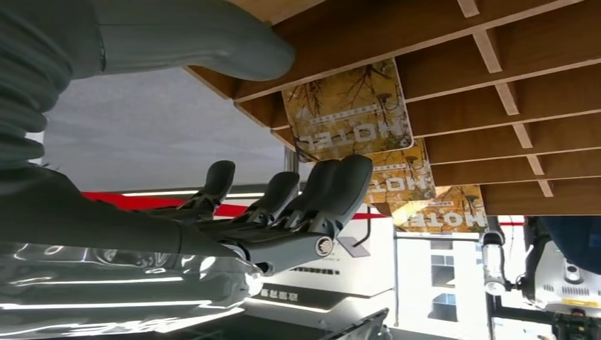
[request] what is distance between the spot at (414, 207) and the spot at (333, 62)
[A] 17.1 centimeters
[B] 8.1 centimeters
[reply] A
[request] Is the spot at (422, 219) or is the spot at (295, 137) the farther one from the camera?
[A] the spot at (295, 137)
[B] the spot at (422, 219)
[reply] B
[request] How far off is the spot at (333, 62) from whoever took this picture?
[A] 13.9 centimeters
[B] 7.9 centimeters
[C] 24.5 centimeters
[reply] A
[request] Of the two, the spot at (565, 61) and the spot at (414, 207), which one is farther back?
[A] the spot at (565, 61)
[B] the spot at (414, 207)
[reply] B
[request] I want to know how far the spot at (422, 219) is from the spot at (346, 59).
[A] 18.2 centimeters
[B] 12.9 centimeters
[reply] A
[request] Tell me the distance from the viewpoint to the spot at (346, 59).
[A] 138.0 centimeters
[B] 63.7 centimeters
[C] 13.5 centimeters
[D] 29.4 centimeters
[reply] C
[request] how far is it the spot at (295, 137) to the spot at (565, 61)
[A] 24.3 centimeters
[B] 6.3 centimeters
[C] 12.4 centimeters
[D] 47.6 centimeters
[reply] C
